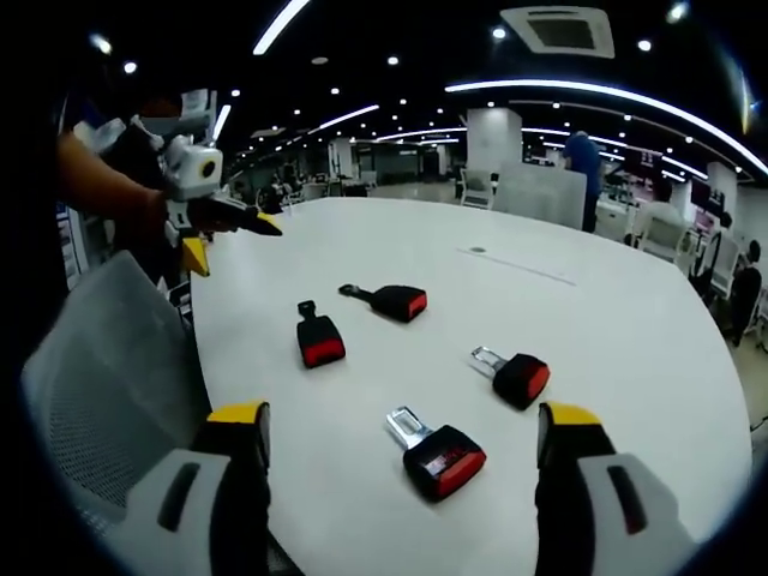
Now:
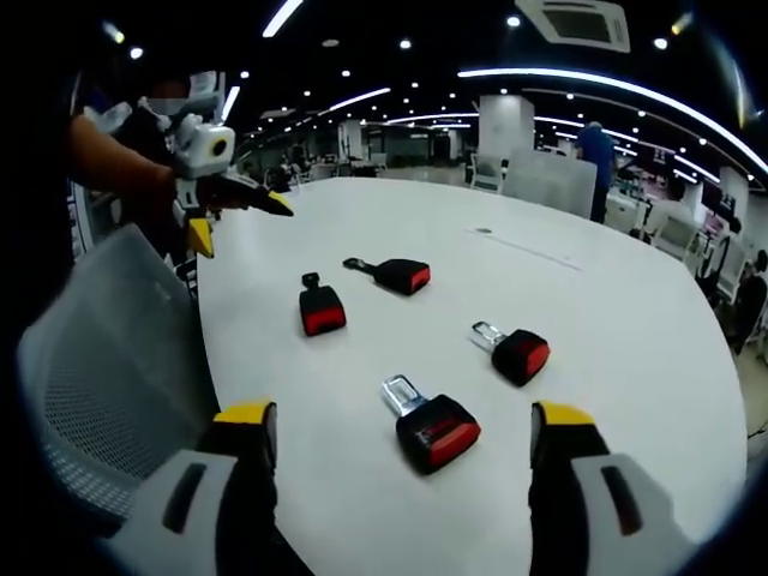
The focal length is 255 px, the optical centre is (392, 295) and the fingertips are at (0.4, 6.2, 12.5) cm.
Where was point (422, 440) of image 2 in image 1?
[430, 472]
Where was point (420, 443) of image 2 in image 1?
[428, 474]
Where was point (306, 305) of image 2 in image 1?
[304, 336]
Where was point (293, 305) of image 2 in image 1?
[291, 336]
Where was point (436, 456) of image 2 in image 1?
[443, 486]
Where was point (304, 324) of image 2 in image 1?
[303, 356]
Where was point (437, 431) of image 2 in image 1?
[444, 462]
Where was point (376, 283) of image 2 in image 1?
[372, 310]
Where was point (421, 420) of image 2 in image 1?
[428, 452]
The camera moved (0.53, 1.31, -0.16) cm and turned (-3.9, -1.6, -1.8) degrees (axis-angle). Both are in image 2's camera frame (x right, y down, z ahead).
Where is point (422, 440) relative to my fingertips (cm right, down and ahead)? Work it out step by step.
Same point in image 1: (430, 472)
Lens distortion: too large to triangulate
Depth by eye ≈ 14.5 cm
Right of the camera ≈ 2.0 cm
Down from the camera ≈ 9.5 cm
Offset = (right, down, depth) − fingertips = (2.0, 9.5, 14.5) − (0.4, 6.2, 12.5) = (1.6, 3.3, 2.0) cm
Is that point where the fingertips would close? no
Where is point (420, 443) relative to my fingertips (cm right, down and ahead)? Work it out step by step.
Same point in image 1: (428, 474)
Lens distortion: too large to triangulate
Depth by eye ≈ 14.5 cm
Right of the camera ≈ 1.8 cm
Down from the camera ≈ 9.7 cm
Offset = (right, down, depth) − fingertips = (1.8, 9.7, 14.5) − (0.4, 6.2, 12.5) = (1.4, 3.5, 2.0) cm
Is that point where the fingertips would close? no
